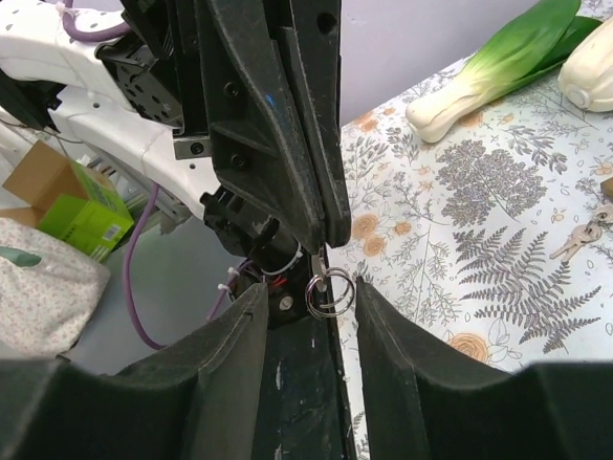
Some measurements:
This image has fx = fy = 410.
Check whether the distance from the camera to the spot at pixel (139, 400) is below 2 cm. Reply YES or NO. NO
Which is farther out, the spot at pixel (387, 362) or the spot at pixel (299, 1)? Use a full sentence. In terms of distance to the camera, between the spot at pixel (387, 362) and the spot at pixel (299, 1) the larger belongs to the spot at pixel (299, 1).
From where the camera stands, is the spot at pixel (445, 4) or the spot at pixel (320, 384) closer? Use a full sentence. Between the spot at pixel (445, 4) and the spot at pixel (320, 384), the lens is nearest to the spot at pixel (320, 384).
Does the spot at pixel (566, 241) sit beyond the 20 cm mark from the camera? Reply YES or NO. YES
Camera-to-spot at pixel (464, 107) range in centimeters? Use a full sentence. In this image, the depth of the spot at pixel (464, 107) is roughly 51.6 cm.
